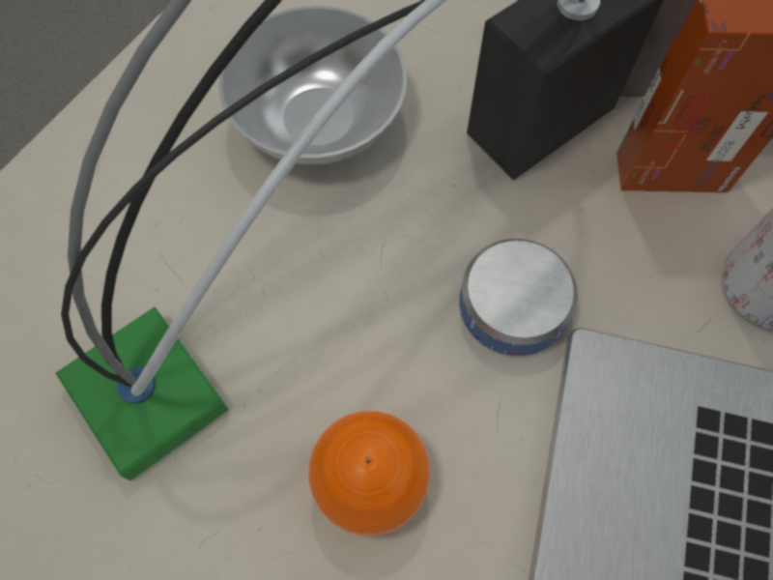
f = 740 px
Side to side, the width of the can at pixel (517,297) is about 83 mm.
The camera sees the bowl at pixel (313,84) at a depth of 656 mm.
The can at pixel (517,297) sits 542 mm from the camera.
